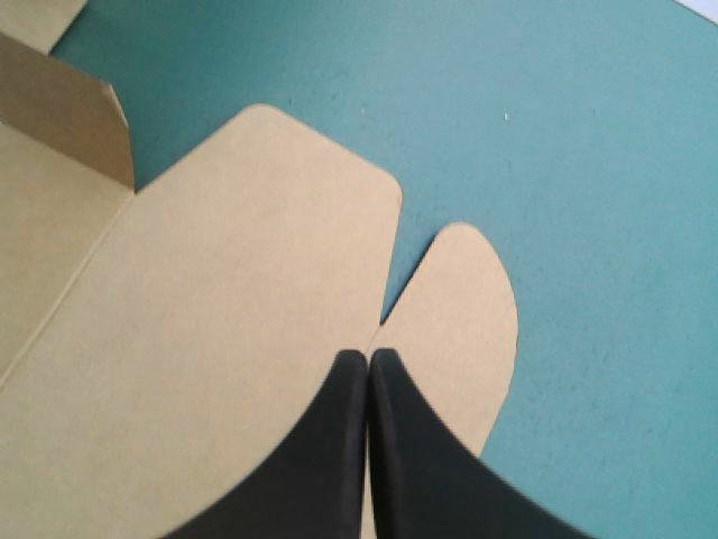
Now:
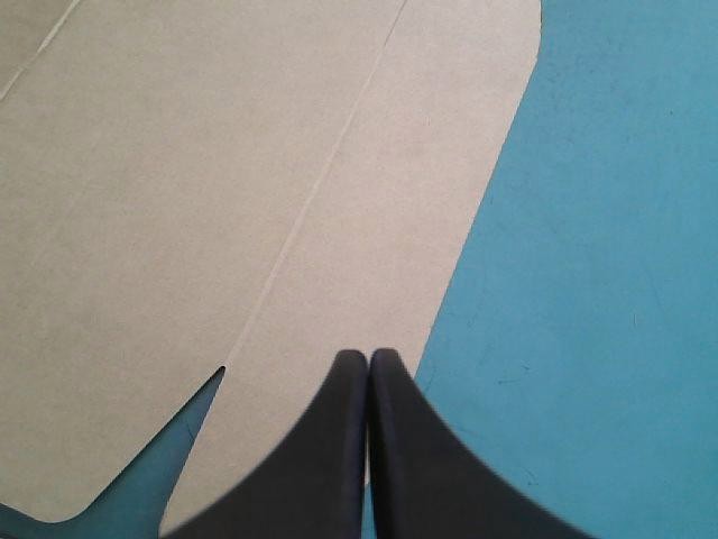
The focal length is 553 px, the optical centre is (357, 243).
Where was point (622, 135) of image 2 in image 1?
[598, 461]
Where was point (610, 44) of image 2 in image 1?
[594, 355]
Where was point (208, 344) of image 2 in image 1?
out of view
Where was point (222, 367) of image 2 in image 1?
out of view
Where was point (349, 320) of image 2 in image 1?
out of view
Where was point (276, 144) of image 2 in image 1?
hidden
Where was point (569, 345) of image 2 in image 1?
out of view
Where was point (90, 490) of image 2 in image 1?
out of view
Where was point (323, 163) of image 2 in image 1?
hidden
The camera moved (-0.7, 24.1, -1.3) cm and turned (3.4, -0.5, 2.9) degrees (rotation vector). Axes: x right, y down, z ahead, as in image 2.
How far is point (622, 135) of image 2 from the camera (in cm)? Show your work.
In image 1: (598, 461)
Lens distortion: small
Corrected for the turn = (598, 461) rotated by (-3.4, 0.5, -2.9) degrees = (622, 488)
Shift in y = 488 - 135 = 353 px
Pixels from centre = 488 - 243 = 245 px
Depth = (focal length * move down - pixels from centre * move ahead) / shift = (553 * 24.1 - 245 * (-1.3)) / 353 = (13327.3 - (-318.5)) / 353 = 13645.8 / 353 = 38.7 cm
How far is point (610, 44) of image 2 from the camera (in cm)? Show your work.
In image 1: (594, 355)
Lens distortion: small
Corrected for the turn = (594, 355) rotated by (-3.4, 0.5, -2.9) degrees = (609, 378)
Shift in y = 378 - 44 = 334 px
Pixels from centre = 378 - 243 = 135 px
Depth = (focal length * move down - pixels from centre * move ahead) / shift = (553 * 24.1 - 135 * (-1.3)) / 334 = (13327.3 - (-175.5)) / 334 = 13502.8 / 334 = 40.4 cm
